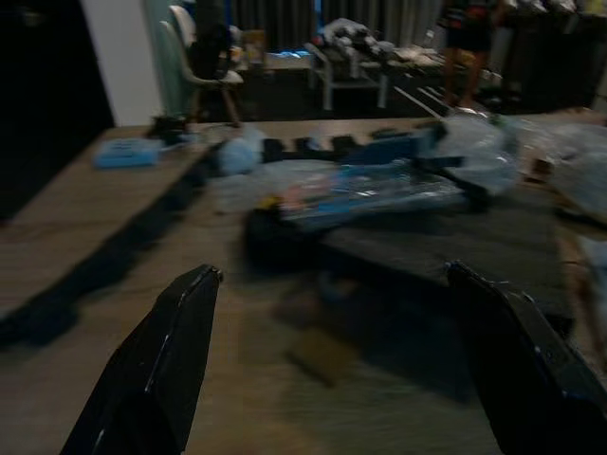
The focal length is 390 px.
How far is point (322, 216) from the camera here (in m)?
0.245

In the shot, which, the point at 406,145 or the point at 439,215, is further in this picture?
the point at 406,145

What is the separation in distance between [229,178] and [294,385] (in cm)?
29.8

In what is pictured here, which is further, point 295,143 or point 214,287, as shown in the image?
point 295,143

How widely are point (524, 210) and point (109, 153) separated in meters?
0.490

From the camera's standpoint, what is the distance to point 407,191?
0.894 ft

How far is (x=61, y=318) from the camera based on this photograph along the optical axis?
27.1cm

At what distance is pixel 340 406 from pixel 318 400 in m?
0.013

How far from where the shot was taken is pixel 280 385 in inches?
8.87

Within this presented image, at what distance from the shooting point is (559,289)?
20.1cm

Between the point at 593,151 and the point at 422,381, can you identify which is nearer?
the point at 422,381

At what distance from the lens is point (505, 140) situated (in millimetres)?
338

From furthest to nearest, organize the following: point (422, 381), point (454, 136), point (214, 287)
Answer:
point (454, 136), point (422, 381), point (214, 287)

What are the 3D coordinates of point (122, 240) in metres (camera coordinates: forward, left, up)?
(0.334, 0.159, -0.016)

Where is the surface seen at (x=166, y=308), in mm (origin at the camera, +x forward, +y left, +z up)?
(80, 29, -18)

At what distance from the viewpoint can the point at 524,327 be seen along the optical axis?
0.073 metres

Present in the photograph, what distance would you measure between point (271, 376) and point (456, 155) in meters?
0.227

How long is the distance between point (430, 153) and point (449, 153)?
25mm

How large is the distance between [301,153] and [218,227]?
15.5 cm

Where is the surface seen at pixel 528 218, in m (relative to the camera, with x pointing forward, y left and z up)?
(0.271, -0.157, 0.002)

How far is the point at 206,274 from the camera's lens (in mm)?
97

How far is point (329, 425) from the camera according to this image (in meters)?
0.204

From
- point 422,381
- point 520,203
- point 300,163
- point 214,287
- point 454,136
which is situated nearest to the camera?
point 214,287
